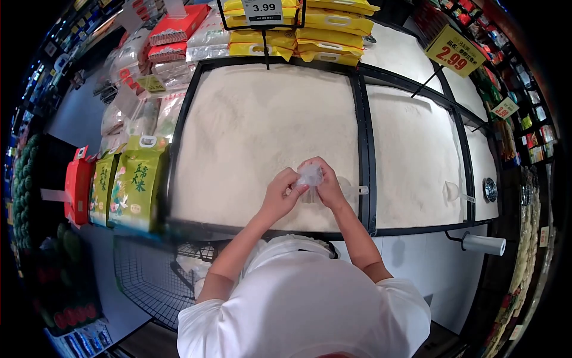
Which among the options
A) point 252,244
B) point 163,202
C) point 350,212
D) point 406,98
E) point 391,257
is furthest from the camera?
point 391,257

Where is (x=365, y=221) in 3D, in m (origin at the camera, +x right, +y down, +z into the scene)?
(0.303, 0.132, 0.630)

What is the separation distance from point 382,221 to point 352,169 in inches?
10.65

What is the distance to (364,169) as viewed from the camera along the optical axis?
0.658m

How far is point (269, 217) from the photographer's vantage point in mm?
371

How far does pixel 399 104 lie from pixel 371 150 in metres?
0.387

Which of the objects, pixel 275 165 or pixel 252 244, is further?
pixel 275 165

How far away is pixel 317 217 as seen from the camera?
2.172 ft

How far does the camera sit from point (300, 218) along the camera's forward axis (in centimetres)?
65.4

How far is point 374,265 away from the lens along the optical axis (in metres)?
0.394

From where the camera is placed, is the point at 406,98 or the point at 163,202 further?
the point at 406,98

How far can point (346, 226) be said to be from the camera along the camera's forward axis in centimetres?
41.8

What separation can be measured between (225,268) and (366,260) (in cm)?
33.9

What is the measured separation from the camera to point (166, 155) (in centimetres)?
63.2

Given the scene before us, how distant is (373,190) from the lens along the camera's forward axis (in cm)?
64.1

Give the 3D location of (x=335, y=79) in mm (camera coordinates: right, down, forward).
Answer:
(250, -520, 767)

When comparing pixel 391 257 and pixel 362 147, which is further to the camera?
pixel 391 257

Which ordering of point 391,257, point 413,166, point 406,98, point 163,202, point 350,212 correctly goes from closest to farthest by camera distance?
point 350,212
point 163,202
point 413,166
point 406,98
point 391,257

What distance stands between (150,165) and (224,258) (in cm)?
50.1

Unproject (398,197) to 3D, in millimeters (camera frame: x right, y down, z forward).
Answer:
(506, 52, 701)

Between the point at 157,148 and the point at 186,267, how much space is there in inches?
30.47

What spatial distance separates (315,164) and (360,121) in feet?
1.483

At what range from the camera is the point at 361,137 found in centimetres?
68.1
